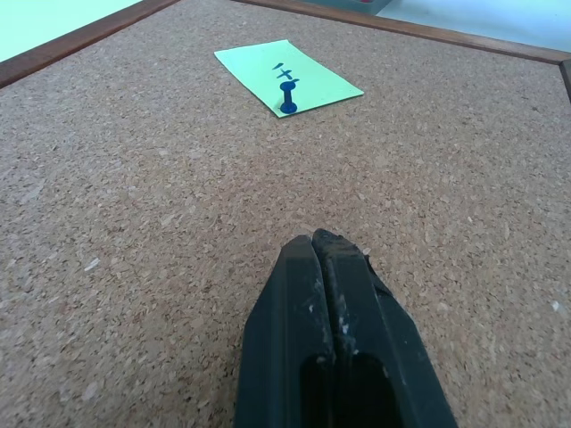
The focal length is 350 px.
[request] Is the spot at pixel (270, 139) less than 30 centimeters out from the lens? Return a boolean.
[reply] true
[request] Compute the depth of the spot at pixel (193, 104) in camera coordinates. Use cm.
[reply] Maybe 16.1 centimeters.
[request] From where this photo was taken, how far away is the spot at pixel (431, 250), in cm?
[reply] About 11.1 centimeters from the camera.
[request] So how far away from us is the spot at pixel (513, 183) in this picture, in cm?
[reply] The spot at pixel (513, 183) sits about 13.5 centimeters away.
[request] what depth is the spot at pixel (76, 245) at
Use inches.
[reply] The spot at pixel (76, 245) sits about 4.2 inches away.
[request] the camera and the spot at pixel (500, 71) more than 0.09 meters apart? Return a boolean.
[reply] true
